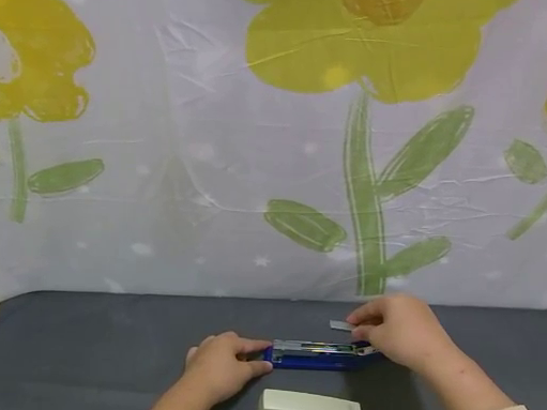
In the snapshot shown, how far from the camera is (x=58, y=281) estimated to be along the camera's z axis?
0.731 m

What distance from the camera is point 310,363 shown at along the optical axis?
2.110 ft

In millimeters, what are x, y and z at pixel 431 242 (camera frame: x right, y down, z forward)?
(207, 55, 667)

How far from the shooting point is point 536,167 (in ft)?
1.913

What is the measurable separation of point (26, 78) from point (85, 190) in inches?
6.16

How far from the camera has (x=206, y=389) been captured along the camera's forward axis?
1.702ft

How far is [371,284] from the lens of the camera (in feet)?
2.369

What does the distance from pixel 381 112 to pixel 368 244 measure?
0.696 feet

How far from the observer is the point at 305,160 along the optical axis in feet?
1.860

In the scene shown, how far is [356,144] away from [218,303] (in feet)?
1.126

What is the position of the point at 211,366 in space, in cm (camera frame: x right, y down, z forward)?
(-6.7, 19.5, 55.3)

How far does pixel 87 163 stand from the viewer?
0.590m

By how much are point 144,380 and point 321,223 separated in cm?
30.8

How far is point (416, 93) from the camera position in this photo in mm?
518

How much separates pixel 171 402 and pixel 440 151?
0.405 m

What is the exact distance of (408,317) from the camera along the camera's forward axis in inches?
20.15

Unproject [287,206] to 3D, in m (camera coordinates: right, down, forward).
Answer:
(0.017, 0.002, 0.619)

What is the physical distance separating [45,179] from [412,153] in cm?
41.9
